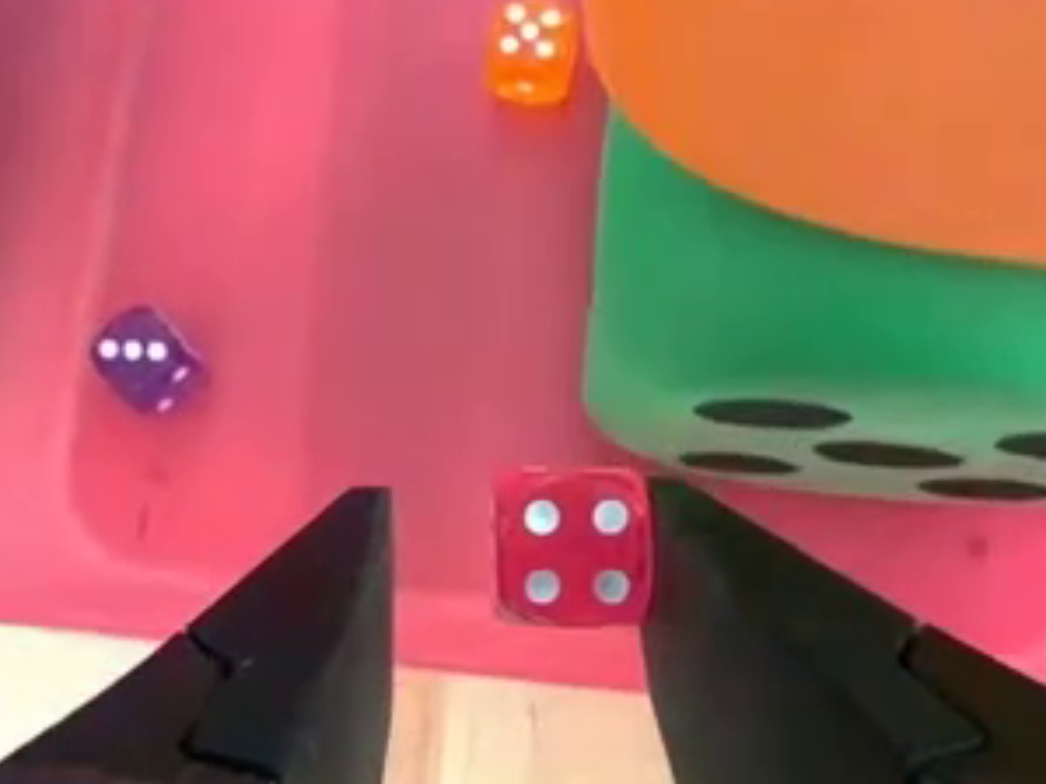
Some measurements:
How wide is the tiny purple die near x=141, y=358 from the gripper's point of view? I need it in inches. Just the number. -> 0.7
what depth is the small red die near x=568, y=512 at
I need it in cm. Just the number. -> 10.4
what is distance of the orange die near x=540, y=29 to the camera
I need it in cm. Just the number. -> 19.5
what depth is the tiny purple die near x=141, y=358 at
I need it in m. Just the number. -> 0.187
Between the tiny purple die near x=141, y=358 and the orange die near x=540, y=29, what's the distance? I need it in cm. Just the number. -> 8.7
